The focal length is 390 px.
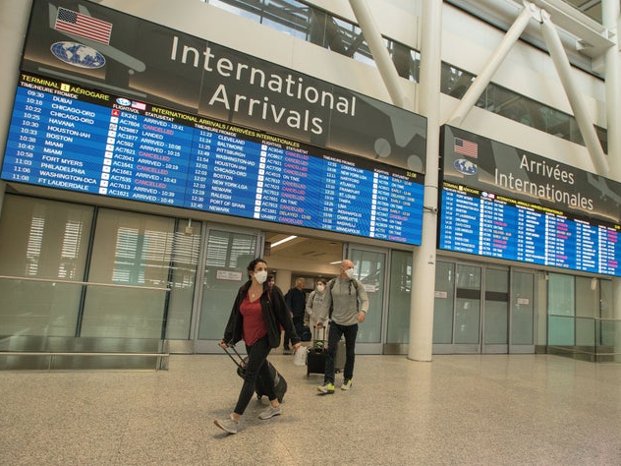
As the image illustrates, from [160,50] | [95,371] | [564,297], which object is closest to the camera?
[95,371]

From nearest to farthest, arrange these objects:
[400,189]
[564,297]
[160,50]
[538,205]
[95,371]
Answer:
1. [95,371]
2. [160,50]
3. [400,189]
4. [538,205]
5. [564,297]

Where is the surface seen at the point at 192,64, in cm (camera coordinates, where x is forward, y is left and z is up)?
(617, 187, 266)

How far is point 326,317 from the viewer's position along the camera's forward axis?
4.97m

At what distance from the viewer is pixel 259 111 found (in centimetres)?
663

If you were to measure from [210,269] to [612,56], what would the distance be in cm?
1332

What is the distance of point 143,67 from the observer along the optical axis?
5.84m

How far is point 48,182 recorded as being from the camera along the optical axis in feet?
16.9

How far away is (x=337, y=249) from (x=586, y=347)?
8.92 m

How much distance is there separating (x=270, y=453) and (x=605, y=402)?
4.69 meters

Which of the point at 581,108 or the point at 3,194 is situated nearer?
the point at 3,194

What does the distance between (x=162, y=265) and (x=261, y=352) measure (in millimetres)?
3905

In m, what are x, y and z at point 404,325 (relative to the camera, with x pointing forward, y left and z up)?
(8.71, -2.06, -2.05)

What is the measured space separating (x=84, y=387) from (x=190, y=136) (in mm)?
3731

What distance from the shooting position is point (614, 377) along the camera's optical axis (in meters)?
7.33

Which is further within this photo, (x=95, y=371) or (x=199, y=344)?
(x=199, y=344)

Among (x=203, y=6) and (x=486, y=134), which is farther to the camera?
(x=486, y=134)

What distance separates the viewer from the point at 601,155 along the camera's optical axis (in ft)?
35.9

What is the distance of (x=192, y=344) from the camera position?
6654mm

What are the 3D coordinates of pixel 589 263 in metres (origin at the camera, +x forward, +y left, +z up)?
(10.08, -7.02, -0.78)

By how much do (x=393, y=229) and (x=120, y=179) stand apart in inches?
190

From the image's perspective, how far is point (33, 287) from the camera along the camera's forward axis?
4.62 m

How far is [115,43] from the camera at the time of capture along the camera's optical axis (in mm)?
5690
